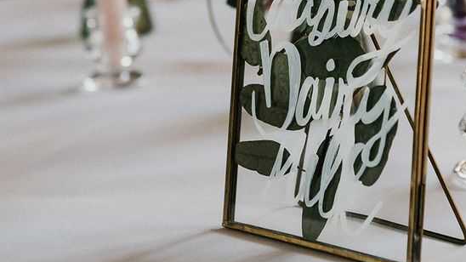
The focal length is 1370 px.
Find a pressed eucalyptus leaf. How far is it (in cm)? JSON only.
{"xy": [326, 196], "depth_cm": 66.2}
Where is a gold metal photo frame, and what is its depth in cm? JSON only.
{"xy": [335, 73], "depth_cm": 67.2}
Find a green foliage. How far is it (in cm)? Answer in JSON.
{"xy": [332, 50], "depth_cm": 67.3}
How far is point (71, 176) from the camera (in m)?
0.82
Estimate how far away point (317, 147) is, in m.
0.68
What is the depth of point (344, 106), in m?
0.66
